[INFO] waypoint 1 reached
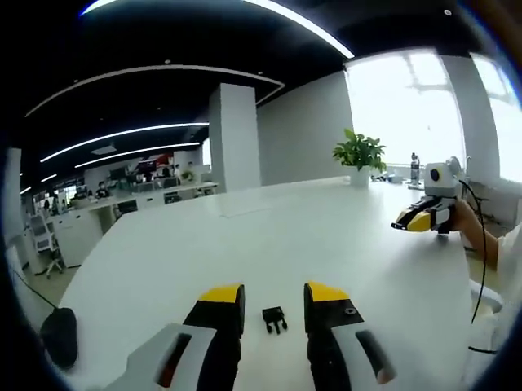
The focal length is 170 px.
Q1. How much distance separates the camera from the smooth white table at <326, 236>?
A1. 33 centimetres

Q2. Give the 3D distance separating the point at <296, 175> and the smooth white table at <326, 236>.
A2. 308 centimetres

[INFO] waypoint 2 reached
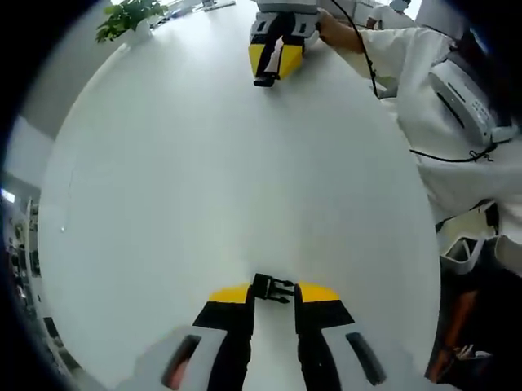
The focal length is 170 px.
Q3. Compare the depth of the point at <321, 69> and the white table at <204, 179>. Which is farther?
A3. the point at <321, 69>

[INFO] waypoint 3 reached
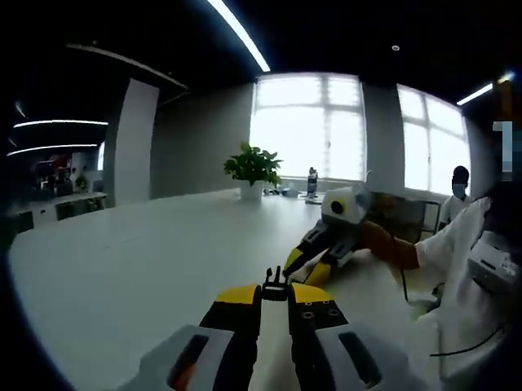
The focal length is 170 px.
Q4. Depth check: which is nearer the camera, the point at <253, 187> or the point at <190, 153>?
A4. the point at <253, 187>

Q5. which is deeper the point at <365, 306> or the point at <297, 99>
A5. the point at <297, 99>

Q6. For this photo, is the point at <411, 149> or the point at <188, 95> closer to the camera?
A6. the point at <411, 149>

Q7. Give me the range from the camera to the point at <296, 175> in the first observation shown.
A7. 331 centimetres

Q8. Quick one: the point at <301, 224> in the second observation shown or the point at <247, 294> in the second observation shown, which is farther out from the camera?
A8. the point at <301, 224> in the second observation shown

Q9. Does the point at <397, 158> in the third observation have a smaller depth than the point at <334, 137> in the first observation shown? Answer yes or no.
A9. yes

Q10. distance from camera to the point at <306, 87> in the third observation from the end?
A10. 263 centimetres

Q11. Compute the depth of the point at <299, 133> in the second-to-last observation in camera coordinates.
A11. 16 centimetres

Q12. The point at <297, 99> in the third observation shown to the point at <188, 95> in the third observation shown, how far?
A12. 215 centimetres

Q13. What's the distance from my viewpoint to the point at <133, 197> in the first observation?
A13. 183 centimetres

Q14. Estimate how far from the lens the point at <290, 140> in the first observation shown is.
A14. 325 centimetres

